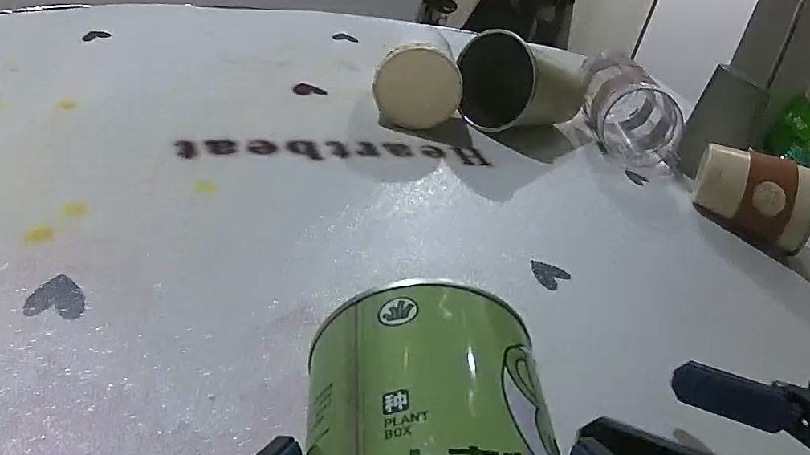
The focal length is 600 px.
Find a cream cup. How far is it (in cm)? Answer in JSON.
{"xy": [417, 90], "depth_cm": 41.0}
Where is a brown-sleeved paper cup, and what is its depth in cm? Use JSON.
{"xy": [755, 198], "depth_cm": 43.8}
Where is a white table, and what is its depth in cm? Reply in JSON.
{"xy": [156, 286], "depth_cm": 24.3}
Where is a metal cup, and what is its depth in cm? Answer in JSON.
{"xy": [513, 90], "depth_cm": 44.5}
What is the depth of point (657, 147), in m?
0.506
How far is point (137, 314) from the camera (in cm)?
22.8
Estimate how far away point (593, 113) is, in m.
0.504
